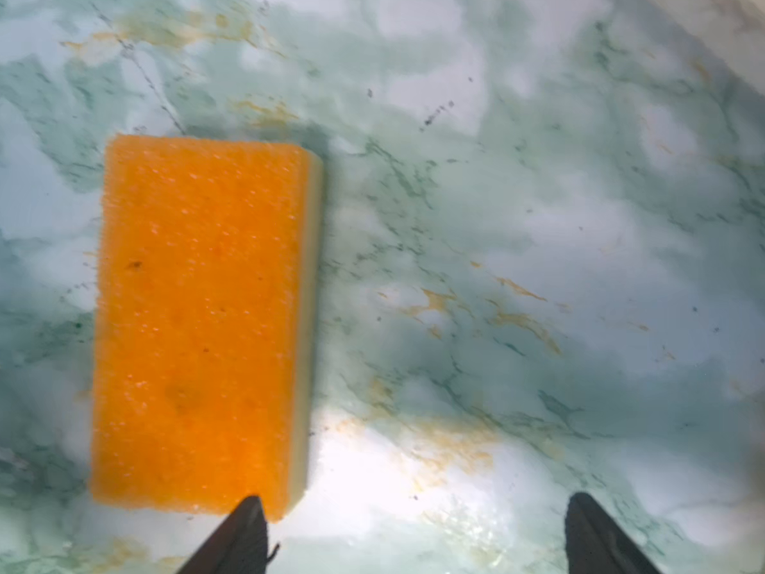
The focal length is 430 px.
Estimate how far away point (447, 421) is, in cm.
15.5
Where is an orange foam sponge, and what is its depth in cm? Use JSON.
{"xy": [211, 209], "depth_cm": 14.1}
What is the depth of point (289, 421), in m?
0.141
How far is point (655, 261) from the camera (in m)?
0.149
